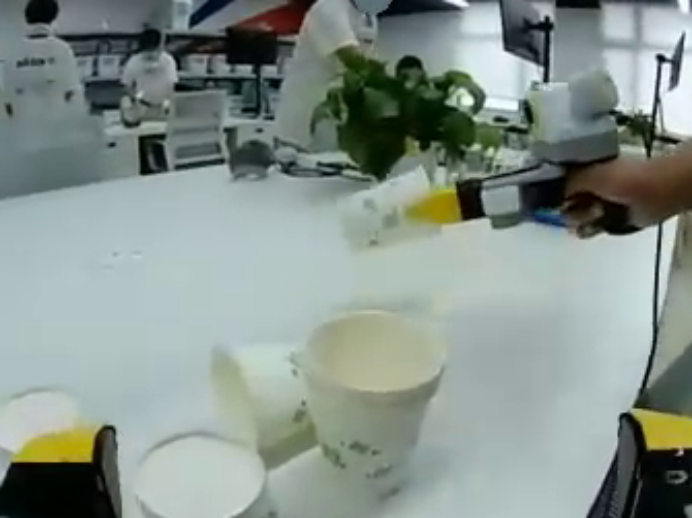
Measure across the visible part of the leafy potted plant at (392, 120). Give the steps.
Actual span ~ 34.7 cm
Opposite edges: (316, 109), (476, 133)
Span in the image = sqrt((476 - 316)**2 + (133 - 109)**2) = 162 px
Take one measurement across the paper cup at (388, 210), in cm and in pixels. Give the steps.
Actual span ~ 5.4 cm
Opposite edges: (378, 185), (400, 241)
Span in the image = sqrt((400 - 378)**2 + (241 - 185)**2) = 60 px
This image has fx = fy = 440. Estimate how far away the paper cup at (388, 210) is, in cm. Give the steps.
Distance from the camera = focal length * actual span / span in the image = 440 * 5.4 / 60 = 39.6 cm
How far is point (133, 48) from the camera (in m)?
4.590
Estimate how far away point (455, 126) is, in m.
0.854
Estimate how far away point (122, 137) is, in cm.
259.7
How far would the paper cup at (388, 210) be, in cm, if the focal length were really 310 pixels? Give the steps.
Distance from the camera = focal length * actual span / span in the image = 310 * 5.4 / 60 = 27.9 cm
